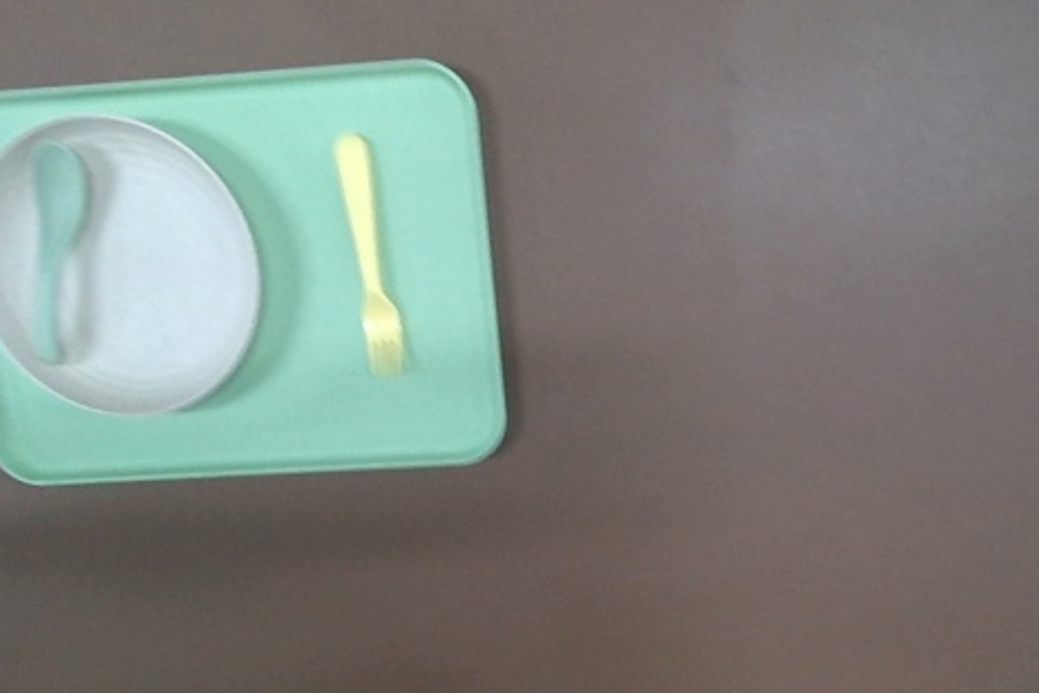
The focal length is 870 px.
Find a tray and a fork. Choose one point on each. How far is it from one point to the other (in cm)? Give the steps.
Tray: pixel (304, 405), depth ≈ 60.8 cm
Fork: pixel (354, 153), depth ≈ 56.5 cm
Gap across the image ≈ 17.1 cm
Depth gap = 60.8 - 56.5 = 4.3 cm
Distance = √(gap across the image² + depth gap²) = √(17.1² + 4.3²) = 17.6 cm
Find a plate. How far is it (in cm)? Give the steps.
Location: (159, 282)
Edge pixels: (16, 361), (209, 168)
Apparent size = √((209 - 16)² + (361 - 168)²) = 273 px
True size ≈ 19.3 cm
Depth = focal length × true size / apparent size = 870 × 19.3 / 273 = 61.5 cm
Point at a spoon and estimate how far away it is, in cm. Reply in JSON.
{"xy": [61, 175], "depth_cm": 56.4}
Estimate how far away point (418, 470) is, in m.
0.62
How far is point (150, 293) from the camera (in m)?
0.59
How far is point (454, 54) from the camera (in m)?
0.55
